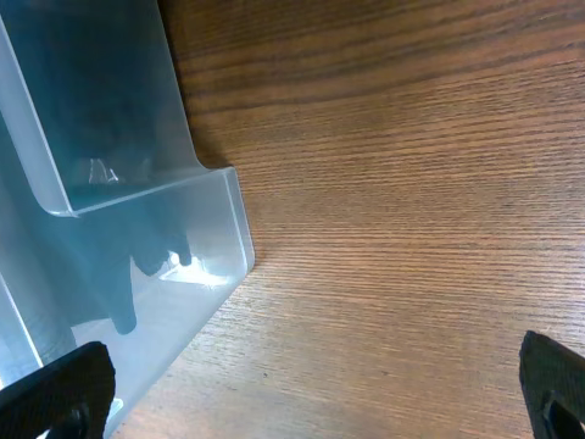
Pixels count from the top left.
[request] What's the depth of the container at 145,232 in this frame? Write numbers in words.
[reply] Seven inches.
[request] What is the distance between the camera and the spot at 209,96? Write numbers in words.
[reply] Eight inches.
[request] Find the distance between the spot at 273,250 and the camera. Write numbers in words.
[reply] Nine inches.
